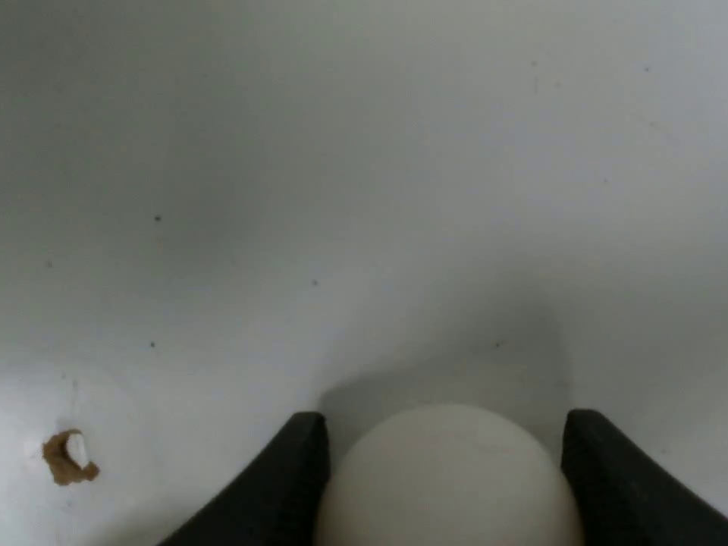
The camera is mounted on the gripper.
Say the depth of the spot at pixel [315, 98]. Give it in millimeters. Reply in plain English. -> 117 millimetres or so.
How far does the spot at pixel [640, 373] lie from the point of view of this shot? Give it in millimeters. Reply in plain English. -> Around 122 millimetres.
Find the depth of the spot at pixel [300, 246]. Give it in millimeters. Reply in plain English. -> It's about 120 millimetres away.
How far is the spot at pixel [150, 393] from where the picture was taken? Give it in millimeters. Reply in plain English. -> The spot at pixel [150, 393] sits about 122 millimetres away.
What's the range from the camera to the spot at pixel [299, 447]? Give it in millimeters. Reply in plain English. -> 100 millimetres.
